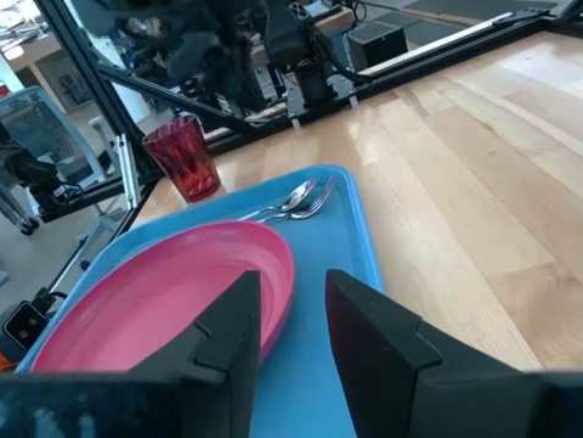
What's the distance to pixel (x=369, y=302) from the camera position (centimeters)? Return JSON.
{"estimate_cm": 8.5}
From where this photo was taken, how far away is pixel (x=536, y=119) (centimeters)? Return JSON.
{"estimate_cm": 44.6}
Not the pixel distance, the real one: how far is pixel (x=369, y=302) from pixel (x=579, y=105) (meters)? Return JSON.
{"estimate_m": 0.478}
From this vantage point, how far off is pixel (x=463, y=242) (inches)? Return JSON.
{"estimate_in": 13.2}
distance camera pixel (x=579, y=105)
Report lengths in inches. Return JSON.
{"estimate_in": 17.3}
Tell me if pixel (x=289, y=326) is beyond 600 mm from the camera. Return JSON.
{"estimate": false}
